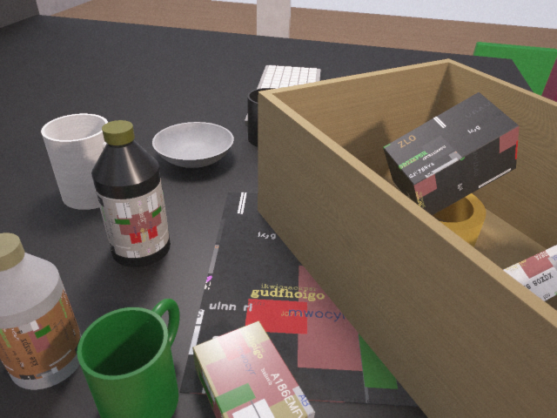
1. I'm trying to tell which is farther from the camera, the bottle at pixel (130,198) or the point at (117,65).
the point at (117,65)
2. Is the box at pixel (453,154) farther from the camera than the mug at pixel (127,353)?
yep
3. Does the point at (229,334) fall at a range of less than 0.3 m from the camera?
nope
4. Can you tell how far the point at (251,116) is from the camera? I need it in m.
0.737 m
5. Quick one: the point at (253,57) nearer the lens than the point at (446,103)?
nope
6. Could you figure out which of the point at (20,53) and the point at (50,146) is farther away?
the point at (20,53)
